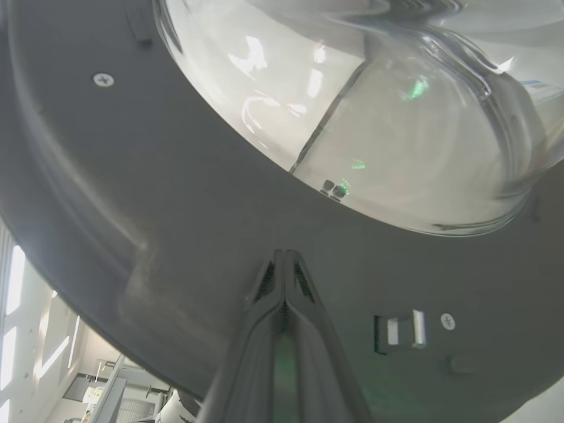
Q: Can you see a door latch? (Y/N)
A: Y
